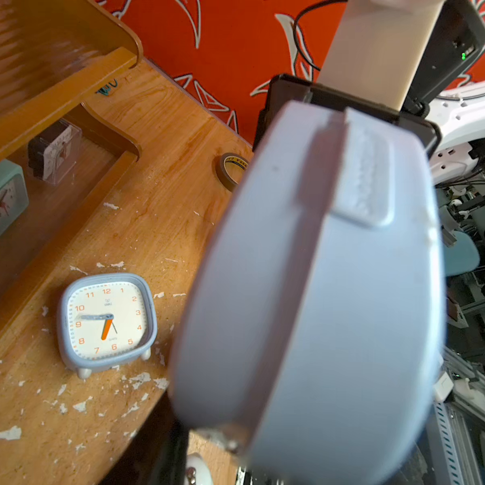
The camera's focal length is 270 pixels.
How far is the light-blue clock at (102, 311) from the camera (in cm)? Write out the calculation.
Physical size ≈ 9.1 cm
Edges: (95, 275), (114, 365)
Apparent size = sqrt((114 - 95)^2 + (365 - 275)^2) = 92 px
Distance from the camera = focal length * physical size / apparent size = 270 * 9.1 / 92 = 26.7 cm
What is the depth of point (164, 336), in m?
0.34
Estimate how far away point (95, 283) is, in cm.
30.1
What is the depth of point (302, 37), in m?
0.60
